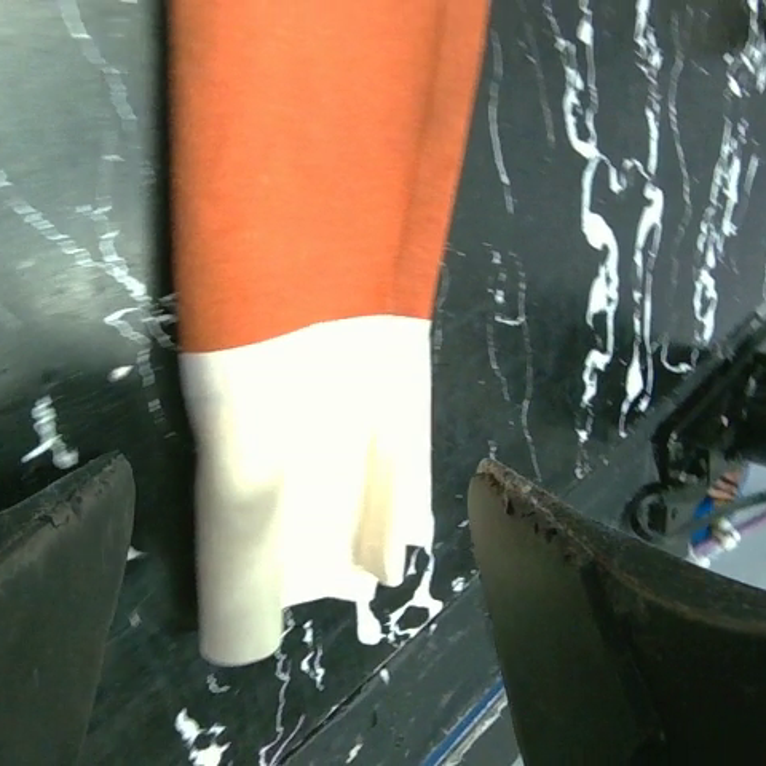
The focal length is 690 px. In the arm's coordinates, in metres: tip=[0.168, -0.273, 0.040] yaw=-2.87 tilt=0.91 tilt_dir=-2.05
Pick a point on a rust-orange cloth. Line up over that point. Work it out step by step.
Rust-orange cloth: at (324, 86)
Where the gripper would land: (263, 456)
Offset right in the image ≈ 0.019 m
Offset up in the image ≈ 0.081 m
Image right, in the arm's axes = (cos(yaw), sin(yaw)) = (cos(-2.87), sin(-2.87)) = (-0.963, -0.268)
Image up, in the arm's axes = (-sin(yaw), cos(yaw)) = (0.268, -0.963)
Move = offset right × image right + offset up × image up = 0.019 × (-0.963, -0.268) + 0.081 × (0.268, -0.963) = (0.003, -0.083) m
New position = tip + move = (0.168, -0.273) + (0.003, -0.083) = (0.171, -0.356) m
Distance to move = √(0.003² + (-0.083)²) = 0.083 m
Lined up to begin with (within 0.02 m)? 0.083 ≥ 0.02, so no
